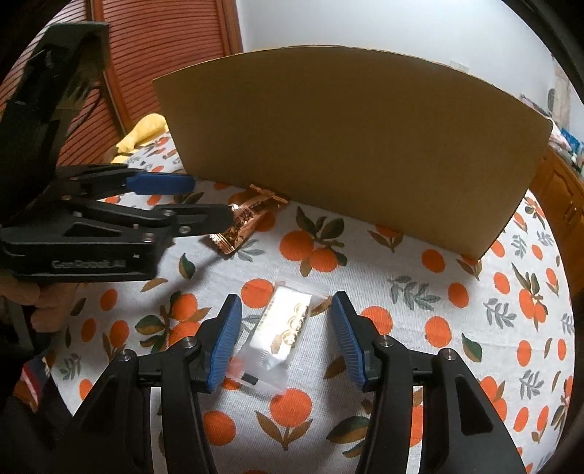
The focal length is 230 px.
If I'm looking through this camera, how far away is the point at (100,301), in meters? 0.136 m
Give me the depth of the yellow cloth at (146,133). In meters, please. 0.516 m
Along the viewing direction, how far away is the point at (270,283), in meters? 0.139 m
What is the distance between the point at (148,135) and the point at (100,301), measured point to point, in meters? 0.590 m
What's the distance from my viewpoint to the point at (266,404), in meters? 0.092 m
